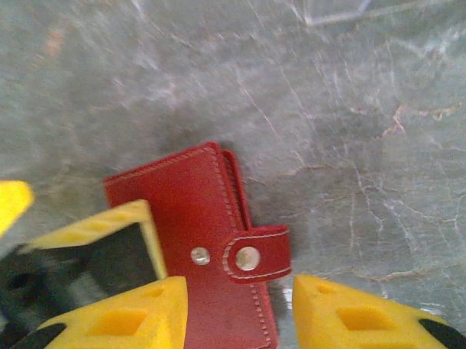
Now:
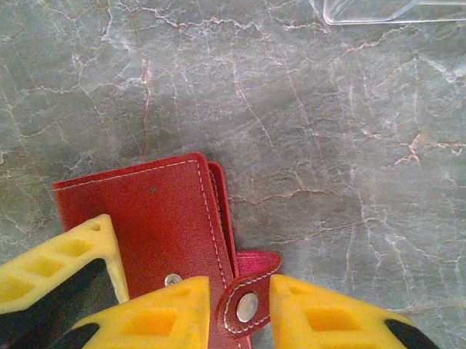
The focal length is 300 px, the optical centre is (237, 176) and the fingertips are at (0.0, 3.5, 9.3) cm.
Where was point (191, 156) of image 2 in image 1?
[207, 145]
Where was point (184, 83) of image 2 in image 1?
[199, 89]
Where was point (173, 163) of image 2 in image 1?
[193, 153]
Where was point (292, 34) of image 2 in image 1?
[281, 37]
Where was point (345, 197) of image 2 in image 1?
[342, 169]
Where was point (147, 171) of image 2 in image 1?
[174, 161]
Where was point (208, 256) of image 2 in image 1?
[226, 229]
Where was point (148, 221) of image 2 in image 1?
[176, 203]
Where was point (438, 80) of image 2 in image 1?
[410, 57]
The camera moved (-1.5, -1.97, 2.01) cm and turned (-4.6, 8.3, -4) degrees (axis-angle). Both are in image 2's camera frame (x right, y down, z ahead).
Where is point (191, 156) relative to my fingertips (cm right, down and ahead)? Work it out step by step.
Same point in image 1: (207, 145)
Lens distortion: small
Without the rotation = (207, 145) rotated by (4.6, -8.3, 4) degrees = (165, 116)
Shift in y = 116 - 156 = -40 px
Pixels from centre = 116 - 176 = -60 px
Depth = (focal length · move down - pixels from centre · move ahead) / shift = (300 · (-1.97) - (-60) · 2.01) / (-40) = (-591 - (-120.6)) / (-40) = -470.4 / (-40) = 11.8 cm
Right of the camera = (x - centre x) · depth / focal length = (191 - 237) · 11.8 / 300 = -1.8 cm
Down from the camera = (y - centre y) · depth / focal length = (156 - 176) · 11.8 / 300 = -0.8 cm
From the fingertips = (right, down, depth) - fingertips = (-1.8, -0.8, 11.8) - (0.0, 3.5, 9.3) = (-1.8, -4.3, 2.5) cm
If I closed now, would that point be between the fingertips? no
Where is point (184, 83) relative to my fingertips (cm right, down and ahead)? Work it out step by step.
Same point in image 1: (199, 89)
Lens distortion: small
Without the rotation = (199, 89) rotated by (4.6, -8.3, 4) degrees = (159, 55)
Shift in y = 55 - 83 = -28 px
Pixels from centre = 55 - 176 = -121 px
Depth = (focal length · move down - pixels from centre · move ahead) / shift = (300 · (-1.97) - (-121) · 2.01) / (-28) = (-591 - (-243.21)) / (-28) = -347.79 / (-28) = 12.4 cm
Right of the camera = (x - centre x) · depth / focal length = (184 - 237) · 12.4 / 300 = -2.2 cm
Down from the camera = (y - centre y) · depth / focal length = (83 - 176) · 12.4 / 300 = -3.8 cm
From the fingertips = (right, down, depth) - fingertips = (-2.2, -3.8, 12.4) - (0.0, 3.5, 9.3) = (-2.2, -7.3, 3.1) cm
If I closed now, would that point be between the fingertips? no
